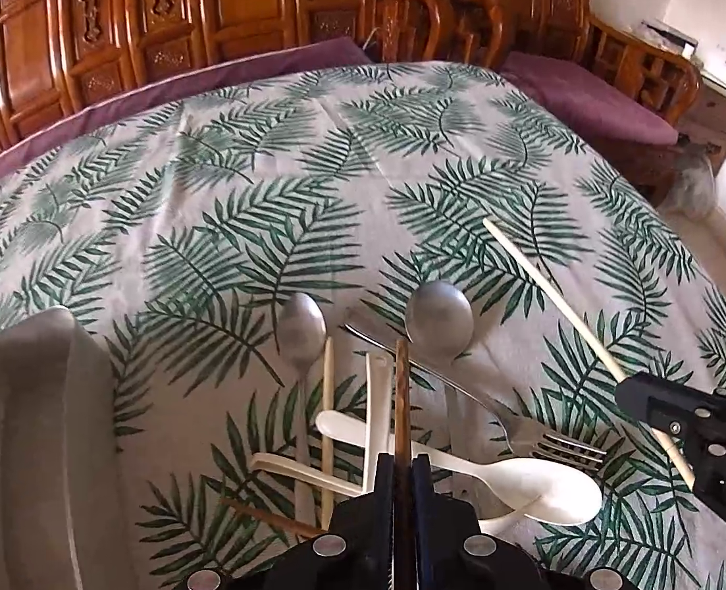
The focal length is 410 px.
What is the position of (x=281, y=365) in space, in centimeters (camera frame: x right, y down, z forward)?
(-4.9, 4.1, 23.6)

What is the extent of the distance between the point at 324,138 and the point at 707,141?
1.51m

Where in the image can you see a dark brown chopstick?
(401, 392)

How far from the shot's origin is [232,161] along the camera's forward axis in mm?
388

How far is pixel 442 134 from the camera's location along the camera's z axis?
0.43 metres

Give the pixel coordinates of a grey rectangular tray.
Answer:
(19, 496)

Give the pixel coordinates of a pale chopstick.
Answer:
[549,294]

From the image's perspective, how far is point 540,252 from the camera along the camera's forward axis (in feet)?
1.00

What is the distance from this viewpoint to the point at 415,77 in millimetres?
553

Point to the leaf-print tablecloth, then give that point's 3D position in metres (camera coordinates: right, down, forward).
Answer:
(272,195), at (-0.080, -0.089, 0.346)

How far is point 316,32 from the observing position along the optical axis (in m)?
1.02

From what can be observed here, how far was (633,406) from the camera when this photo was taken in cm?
14.9

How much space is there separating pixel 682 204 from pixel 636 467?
5.200ft

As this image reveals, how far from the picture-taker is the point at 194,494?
18.4 centimetres

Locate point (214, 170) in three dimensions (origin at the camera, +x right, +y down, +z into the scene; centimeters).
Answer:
(-14.9, -12.8, 37.7)

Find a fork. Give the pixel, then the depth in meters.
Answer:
(555,446), 0.198 meters

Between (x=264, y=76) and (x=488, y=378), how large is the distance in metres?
0.92

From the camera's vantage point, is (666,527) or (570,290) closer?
(666,527)

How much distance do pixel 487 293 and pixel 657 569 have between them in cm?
21.7

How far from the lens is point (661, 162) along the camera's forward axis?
0.89 meters

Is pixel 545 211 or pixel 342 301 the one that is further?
pixel 545 211
